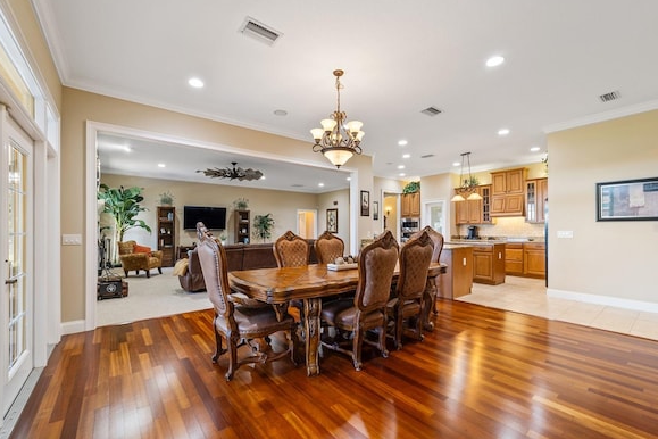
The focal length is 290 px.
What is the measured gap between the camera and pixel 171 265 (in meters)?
9.15

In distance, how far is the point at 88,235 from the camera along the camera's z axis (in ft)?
11.1

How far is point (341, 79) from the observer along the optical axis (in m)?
3.28

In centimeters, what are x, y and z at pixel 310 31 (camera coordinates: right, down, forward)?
(-15, -156, 249)

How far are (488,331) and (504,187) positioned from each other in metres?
5.45

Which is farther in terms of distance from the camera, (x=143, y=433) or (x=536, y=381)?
(x=536, y=381)

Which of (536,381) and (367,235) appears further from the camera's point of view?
(367,235)

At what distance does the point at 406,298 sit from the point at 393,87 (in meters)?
2.40

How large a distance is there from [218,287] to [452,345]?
2304mm

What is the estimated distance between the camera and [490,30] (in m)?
2.47

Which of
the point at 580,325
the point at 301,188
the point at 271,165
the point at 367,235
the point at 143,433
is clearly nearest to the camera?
the point at 143,433

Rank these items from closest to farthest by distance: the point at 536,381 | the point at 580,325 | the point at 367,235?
the point at 536,381
the point at 580,325
the point at 367,235

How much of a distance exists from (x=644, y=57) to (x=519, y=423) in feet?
11.8

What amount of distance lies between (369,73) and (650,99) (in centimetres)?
383

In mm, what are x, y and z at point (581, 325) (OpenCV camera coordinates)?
(2998, 1266, 3431)

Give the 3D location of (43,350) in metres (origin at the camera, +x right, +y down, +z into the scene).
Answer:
(-2.40, 1.11, 2.46)

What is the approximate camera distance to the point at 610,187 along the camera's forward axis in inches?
170

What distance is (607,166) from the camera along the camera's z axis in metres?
4.36

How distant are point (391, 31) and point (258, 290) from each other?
7.76 feet

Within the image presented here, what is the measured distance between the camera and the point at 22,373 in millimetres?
2225

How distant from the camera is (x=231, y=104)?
3.93 m

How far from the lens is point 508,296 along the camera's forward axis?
4988mm

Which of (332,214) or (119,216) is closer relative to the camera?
(119,216)
